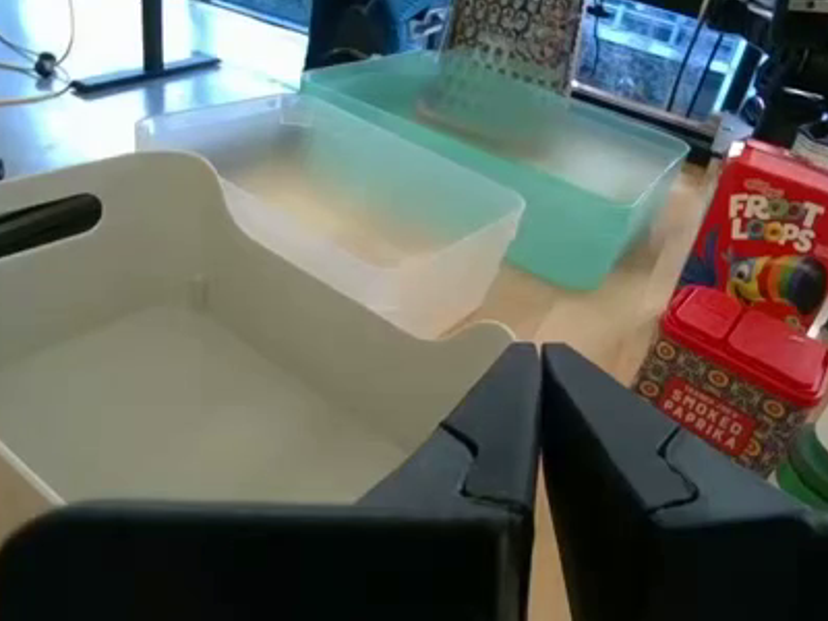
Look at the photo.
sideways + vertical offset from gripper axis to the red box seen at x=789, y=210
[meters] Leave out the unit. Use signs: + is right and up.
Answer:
(0.149, -0.038)
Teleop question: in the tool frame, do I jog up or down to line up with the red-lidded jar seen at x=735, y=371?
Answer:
down
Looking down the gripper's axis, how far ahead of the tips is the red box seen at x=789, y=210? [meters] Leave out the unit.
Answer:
0.228
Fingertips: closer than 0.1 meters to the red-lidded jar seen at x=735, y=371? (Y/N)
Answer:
N
